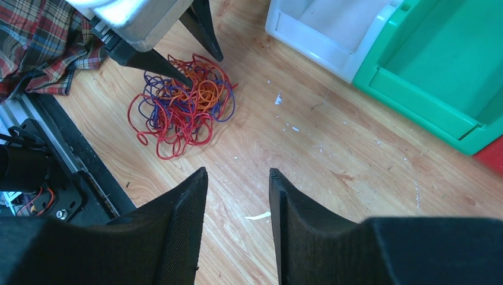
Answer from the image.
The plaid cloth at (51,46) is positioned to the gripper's left.
